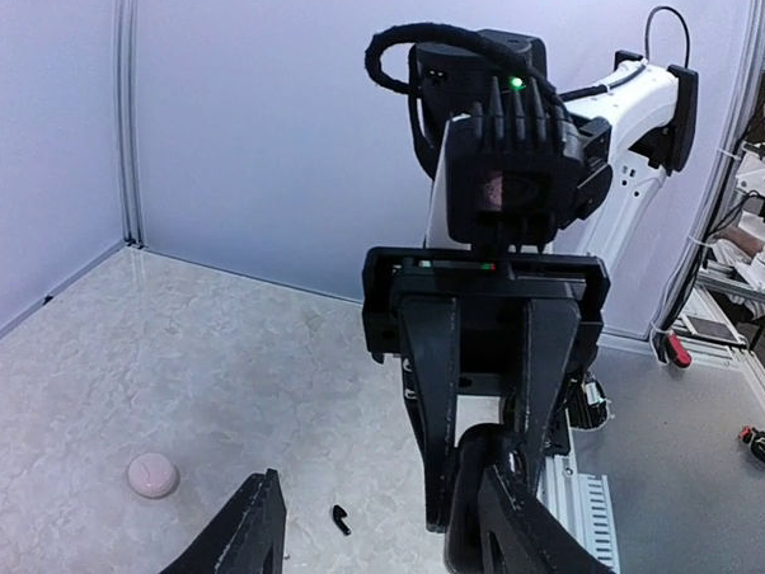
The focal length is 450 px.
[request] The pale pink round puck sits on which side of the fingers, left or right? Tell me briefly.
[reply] Left, no doubt.
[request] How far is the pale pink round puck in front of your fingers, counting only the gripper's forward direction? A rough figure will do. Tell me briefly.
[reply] 18 cm or so.
